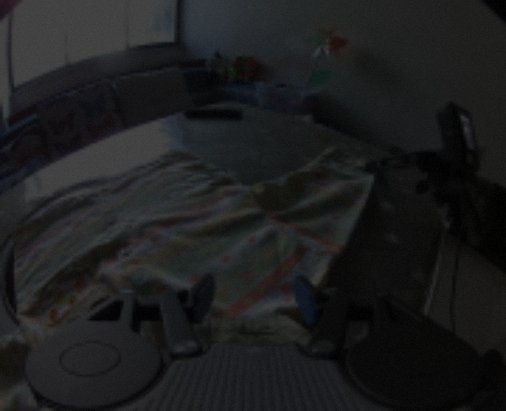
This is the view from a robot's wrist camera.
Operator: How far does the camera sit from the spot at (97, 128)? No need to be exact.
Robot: 50 in
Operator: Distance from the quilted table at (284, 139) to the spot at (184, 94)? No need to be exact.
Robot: 64 in
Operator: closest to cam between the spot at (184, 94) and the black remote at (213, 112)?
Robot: the black remote at (213, 112)
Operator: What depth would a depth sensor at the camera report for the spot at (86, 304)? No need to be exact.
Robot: 6 in
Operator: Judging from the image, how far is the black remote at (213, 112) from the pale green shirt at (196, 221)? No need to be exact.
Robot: 17 in
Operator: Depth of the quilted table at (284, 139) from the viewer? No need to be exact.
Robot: 18 in
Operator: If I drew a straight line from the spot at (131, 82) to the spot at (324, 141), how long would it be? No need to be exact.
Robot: 65 in
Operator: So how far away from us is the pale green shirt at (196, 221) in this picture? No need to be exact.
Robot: 10 in
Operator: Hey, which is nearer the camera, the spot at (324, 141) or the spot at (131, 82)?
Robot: the spot at (324, 141)
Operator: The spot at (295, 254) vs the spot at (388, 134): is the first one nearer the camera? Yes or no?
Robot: yes
